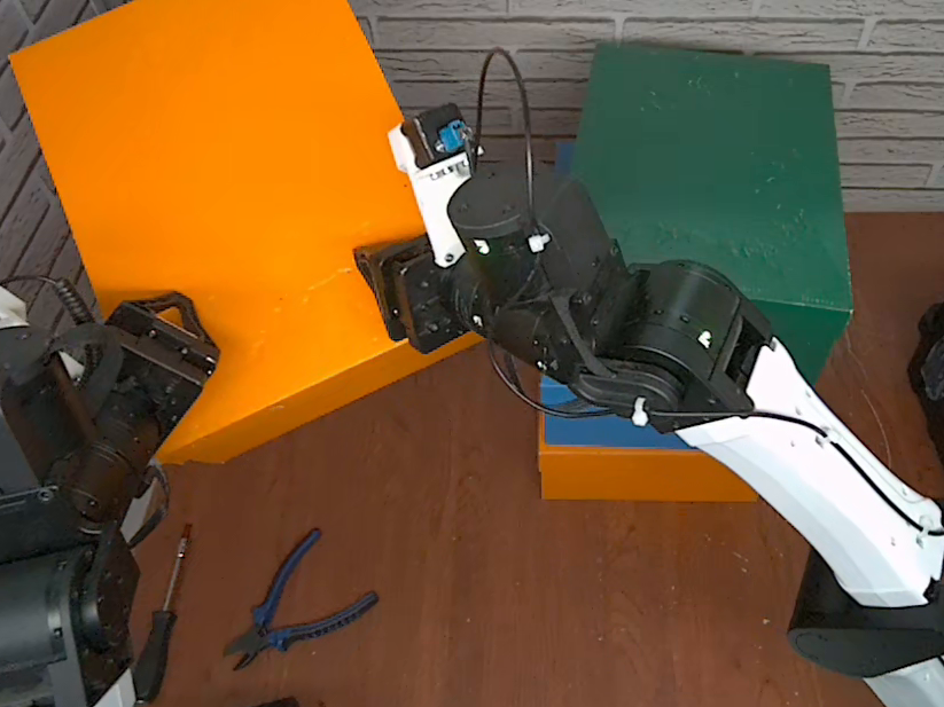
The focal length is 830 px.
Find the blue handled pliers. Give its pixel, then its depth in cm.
(258, 635), 83.7 cm
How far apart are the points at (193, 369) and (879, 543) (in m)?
0.41
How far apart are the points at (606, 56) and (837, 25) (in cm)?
35.1
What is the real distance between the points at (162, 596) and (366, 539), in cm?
21.3
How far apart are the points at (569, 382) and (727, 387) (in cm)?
8.1
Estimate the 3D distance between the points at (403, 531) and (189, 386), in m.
0.47
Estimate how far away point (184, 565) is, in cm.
88.9
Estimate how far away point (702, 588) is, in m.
0.88
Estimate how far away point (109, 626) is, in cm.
37.2
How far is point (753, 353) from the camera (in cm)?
44.8
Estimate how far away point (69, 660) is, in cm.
34.8
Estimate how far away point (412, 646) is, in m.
0.85
